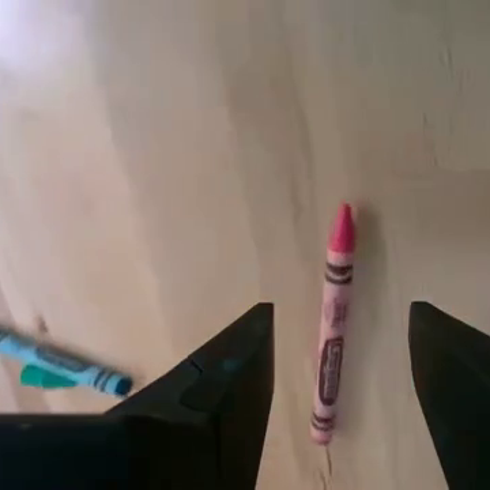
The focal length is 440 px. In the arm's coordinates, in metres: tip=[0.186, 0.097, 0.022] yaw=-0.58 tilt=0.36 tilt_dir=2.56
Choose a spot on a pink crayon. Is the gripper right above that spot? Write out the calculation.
Pink crayon: at (331, 327)
Where the gripper would land: (376, 271)
Error right in the image ≈ -0.012 m
Error up in the image ≈ -0.018 m
Image right, in the arm's axes = (cos(yaw), sin(yaw)) = (cos(-0.58), sin(-0.58)) = (0.836, -0.548)
Image up, in the arm's axes = (-sin(yaw), cos(yaw)) = (0.548, 0.836)
Move = error right * image right + error up * image up = -0.012 * (0.836, -0.548) + (-0.018) * (0.548, 0.836) = (-0.020, -0.008) m
New position = tip + move = (0.186, 0.097) + (-0.020, -0.008) = (0.166, 0.089) m
Distance to move = sqrt((-0.020)^2 + (-0.008)^2) = 0.022 m
Lined up (within 0.02 m)? 0.022 >= 0.02, so no
